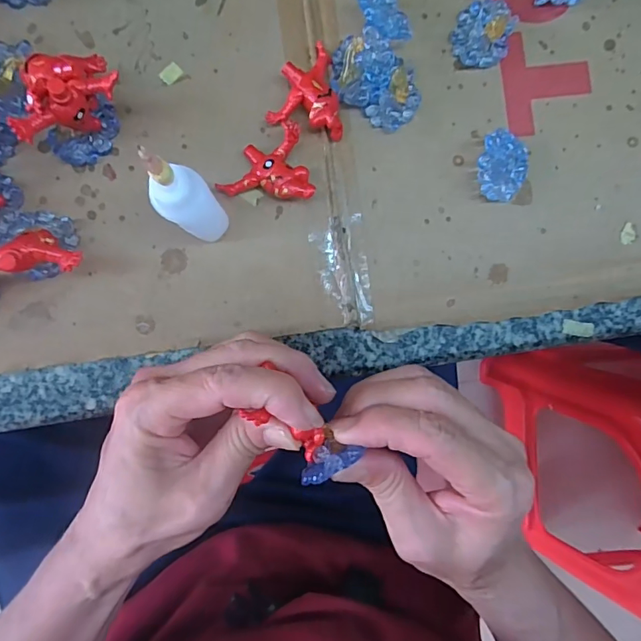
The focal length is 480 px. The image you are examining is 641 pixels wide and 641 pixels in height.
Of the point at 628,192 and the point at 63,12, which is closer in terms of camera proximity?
the point at 63,12

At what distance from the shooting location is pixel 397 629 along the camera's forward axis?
0.926ft

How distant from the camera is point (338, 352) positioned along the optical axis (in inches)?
10.37

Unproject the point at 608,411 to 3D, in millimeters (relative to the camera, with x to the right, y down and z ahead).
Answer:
(417, 132, 698)

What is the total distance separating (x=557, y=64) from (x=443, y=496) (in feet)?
0.78

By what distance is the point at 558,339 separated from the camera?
0.894ft

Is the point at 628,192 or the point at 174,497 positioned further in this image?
the point at 628,192

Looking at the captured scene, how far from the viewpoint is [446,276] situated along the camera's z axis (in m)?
0.26

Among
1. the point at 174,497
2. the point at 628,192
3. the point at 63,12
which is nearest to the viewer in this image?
the point at 174,497

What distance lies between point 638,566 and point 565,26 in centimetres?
67.0

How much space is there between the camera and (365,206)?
0.26m

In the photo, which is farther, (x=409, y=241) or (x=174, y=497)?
(x=409, y=241)

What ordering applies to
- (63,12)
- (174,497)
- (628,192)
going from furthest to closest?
(628,192) → (63,12) → (174,497)

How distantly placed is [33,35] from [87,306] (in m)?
0.14

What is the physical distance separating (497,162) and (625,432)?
1.879ft

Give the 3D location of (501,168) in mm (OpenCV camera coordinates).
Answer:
(96, -81, 253)

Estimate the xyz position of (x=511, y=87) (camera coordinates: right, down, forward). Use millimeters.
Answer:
(105, -128, 262)

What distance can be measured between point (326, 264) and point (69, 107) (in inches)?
5.44

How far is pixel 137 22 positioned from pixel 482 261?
222 millimetres

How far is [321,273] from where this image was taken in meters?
0.25

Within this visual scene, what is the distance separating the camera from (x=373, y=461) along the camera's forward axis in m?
0.20

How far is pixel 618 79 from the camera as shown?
0.27 metres

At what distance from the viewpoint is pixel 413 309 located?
10.17 inches
